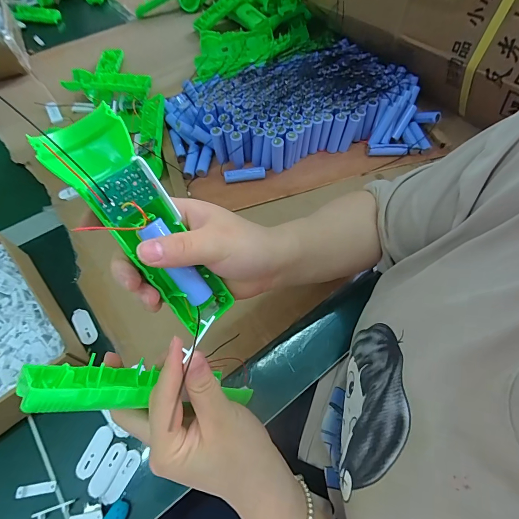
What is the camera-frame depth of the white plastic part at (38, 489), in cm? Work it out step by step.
Edge pixels: (15, 493), (57, 485)
Physical size across the view ~ 4.2 cm
Size in pixels = sqrt((57 - 15)**2 + (493 - 485)**2) = 43 px
Focal length ~ 310 px
Depth = focal length * physical size / size in pixels = 310 * 4.2 / 43 = 30.3 cm
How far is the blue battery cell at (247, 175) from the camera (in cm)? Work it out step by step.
Edge pixels: (223, 177), (266, 172)
Physical size across the view ~ 6.8 cm
Size in pixels = sqrt((266 - 223)**2 + (177 - 172)**2) = 43 px
Depth = focal length * physical size / size in pixels = 310 * 6.8 / 43 = 49.0 cm
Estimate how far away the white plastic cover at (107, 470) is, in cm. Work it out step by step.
Edge pixels: (124, 443), (91, 497)
Physical size across the view ~ 6.6 cm
Size in pixels = sqrt((124 - 91)**2 + (497 - 443)**2) = 63 px
Depth = focal length * physical size / size in pixels = 310 * 6.6 / 63 = 32.5 cm
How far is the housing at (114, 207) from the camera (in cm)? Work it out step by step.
Edge pixels: (67, 125), (229, 309)
Physical size across the view ~ 16.8 cm
Size in pixels = sqrt((229 - 67)**2 + (309 - 125)**2) = 245 px
Depth = focal length * physical size / size in pixels = 310 * 16.8 / 245 = 21.3 cm
